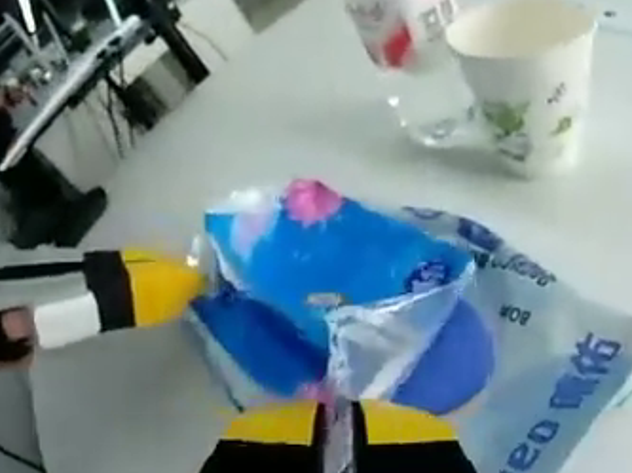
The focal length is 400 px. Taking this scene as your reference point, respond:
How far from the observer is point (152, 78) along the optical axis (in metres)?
1.85

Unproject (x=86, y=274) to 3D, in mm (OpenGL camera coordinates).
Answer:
(-105, -18, -162)

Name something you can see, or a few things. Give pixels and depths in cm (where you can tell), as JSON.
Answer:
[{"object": "pack", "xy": [336, 280], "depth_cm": 17.3}, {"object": "paper cup", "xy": [532, 80], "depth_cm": 14.3}, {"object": "water bottle", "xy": [403, 14]}]

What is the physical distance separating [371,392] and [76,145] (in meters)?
1.91

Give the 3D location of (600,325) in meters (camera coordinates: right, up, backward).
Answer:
(0.089, -0.029, -0.102)

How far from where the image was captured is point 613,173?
0.17 meters

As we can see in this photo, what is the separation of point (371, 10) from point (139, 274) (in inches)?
6.74

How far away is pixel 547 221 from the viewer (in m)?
0.18

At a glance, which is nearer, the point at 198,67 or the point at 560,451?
the point at 560,451

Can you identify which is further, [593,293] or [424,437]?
[593,293]

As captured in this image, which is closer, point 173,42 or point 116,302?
point 116,302

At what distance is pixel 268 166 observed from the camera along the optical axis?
328 mm

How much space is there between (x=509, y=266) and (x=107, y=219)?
1.463 ft

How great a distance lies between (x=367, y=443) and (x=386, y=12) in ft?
0.60

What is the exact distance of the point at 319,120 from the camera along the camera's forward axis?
33.3cm

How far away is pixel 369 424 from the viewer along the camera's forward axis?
9.1 centimetres

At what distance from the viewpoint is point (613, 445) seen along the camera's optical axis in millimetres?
105

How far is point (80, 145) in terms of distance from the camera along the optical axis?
160.3cm
